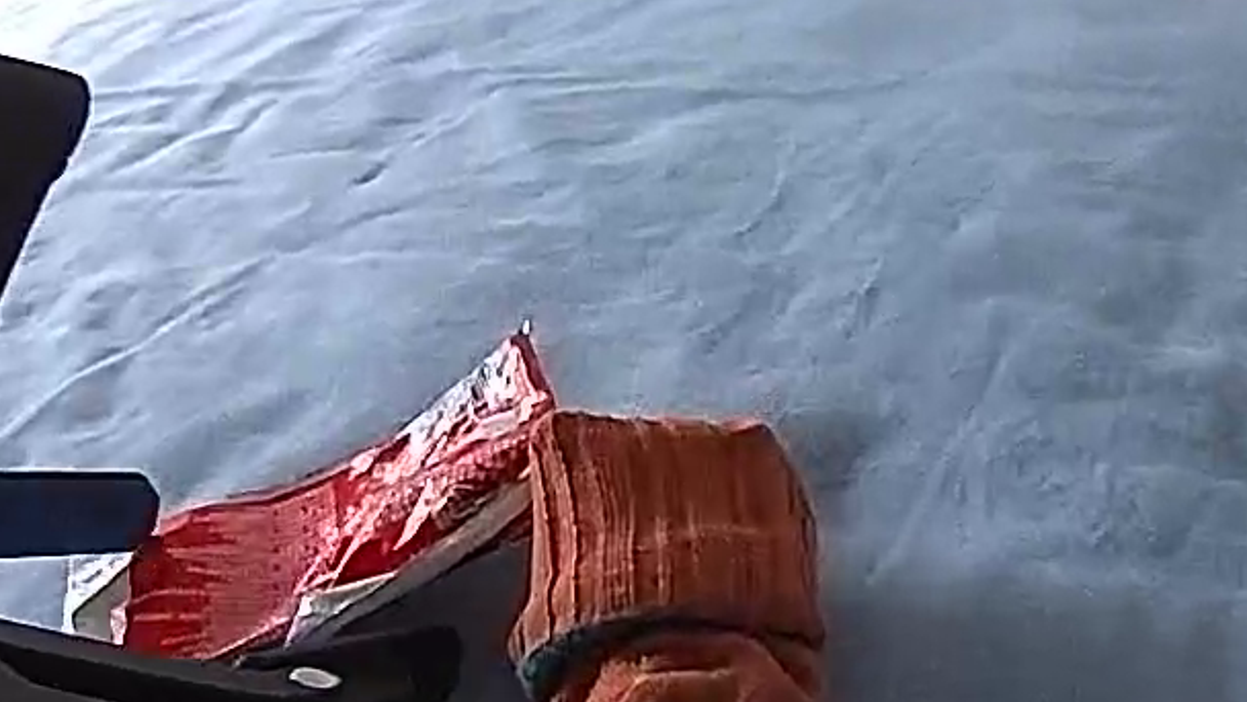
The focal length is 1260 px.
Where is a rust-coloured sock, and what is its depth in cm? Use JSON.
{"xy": [671, 631], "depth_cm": 19.5}
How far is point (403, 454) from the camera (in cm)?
28.3
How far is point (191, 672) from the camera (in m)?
0.176
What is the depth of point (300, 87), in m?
0.588
